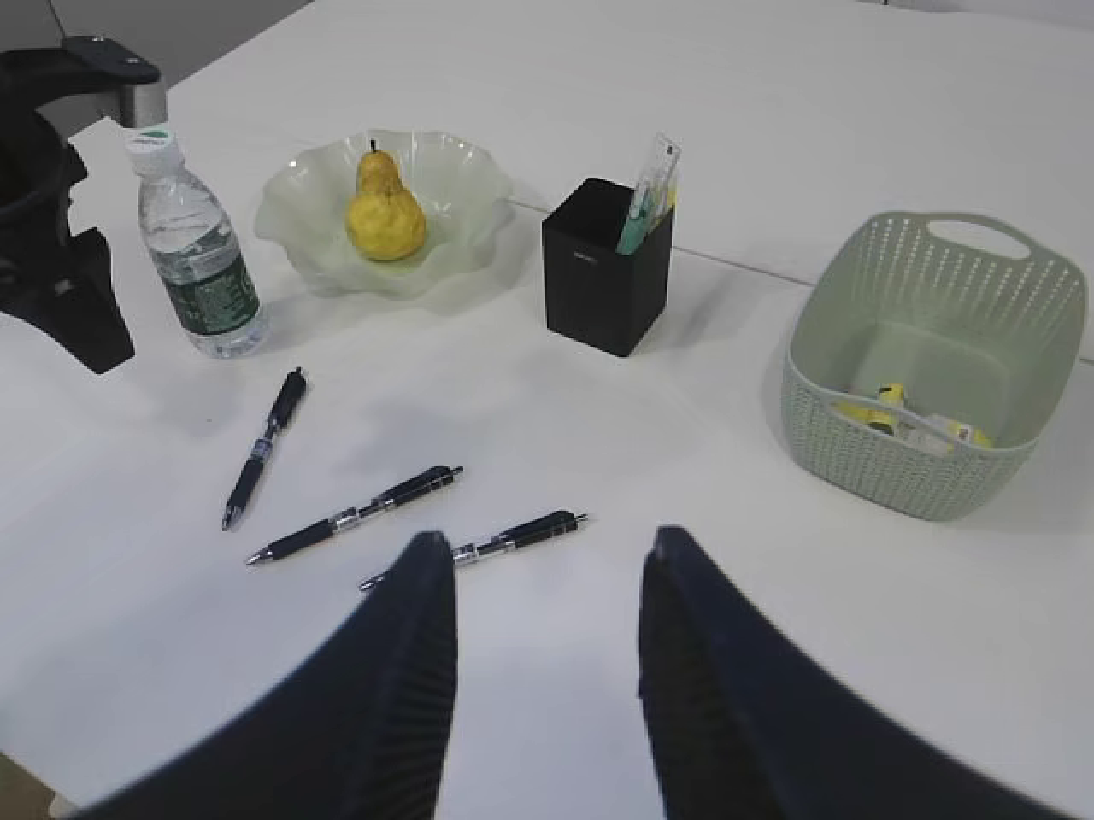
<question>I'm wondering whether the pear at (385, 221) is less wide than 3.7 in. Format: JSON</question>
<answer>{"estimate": true}</answer>
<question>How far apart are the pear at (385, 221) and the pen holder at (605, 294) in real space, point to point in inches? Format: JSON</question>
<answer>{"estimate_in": 8.4}</answer>
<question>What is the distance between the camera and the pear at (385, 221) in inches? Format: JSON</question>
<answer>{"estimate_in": 27.7}</answer>
